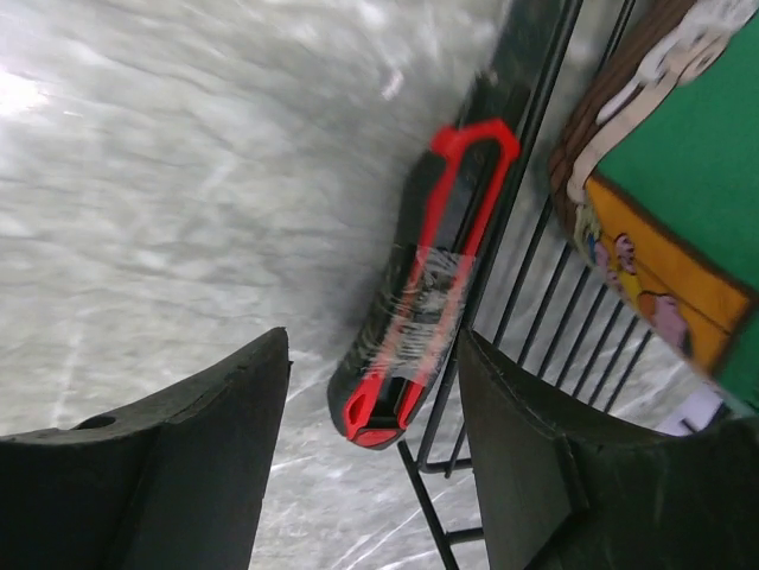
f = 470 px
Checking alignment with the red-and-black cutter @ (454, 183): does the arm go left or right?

right

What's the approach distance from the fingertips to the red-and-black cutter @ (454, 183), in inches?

1.4 inches

